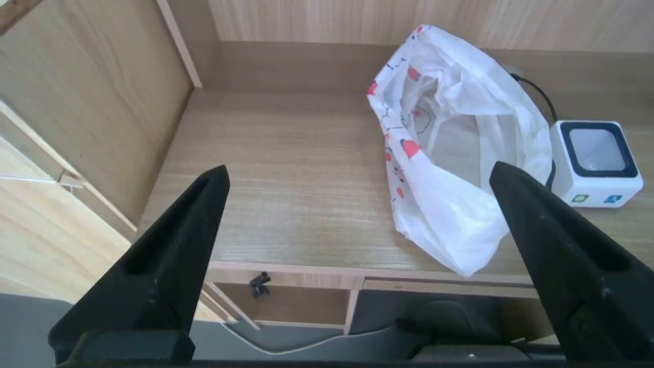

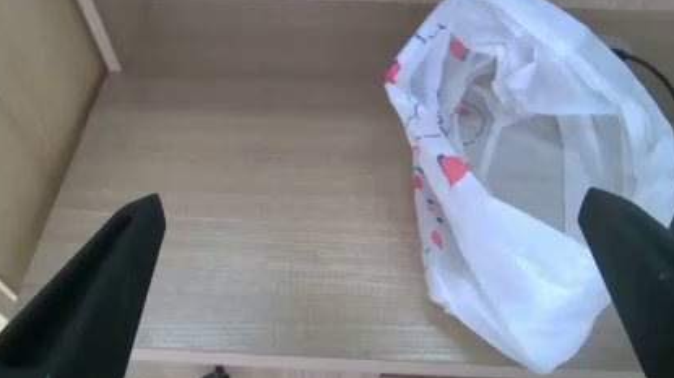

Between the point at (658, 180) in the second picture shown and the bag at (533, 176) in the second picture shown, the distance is eleven centimetres.
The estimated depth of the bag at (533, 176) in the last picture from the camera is fifty-four centimetres.
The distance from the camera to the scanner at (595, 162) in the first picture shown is forty-five centimetres.
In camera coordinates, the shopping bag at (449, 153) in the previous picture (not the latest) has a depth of fifty-three centimetres.
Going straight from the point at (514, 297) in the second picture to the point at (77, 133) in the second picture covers forty-seven centimetres.
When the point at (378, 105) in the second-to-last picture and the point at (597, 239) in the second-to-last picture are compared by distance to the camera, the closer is the point at (597, 239) in the second-to-last picture.
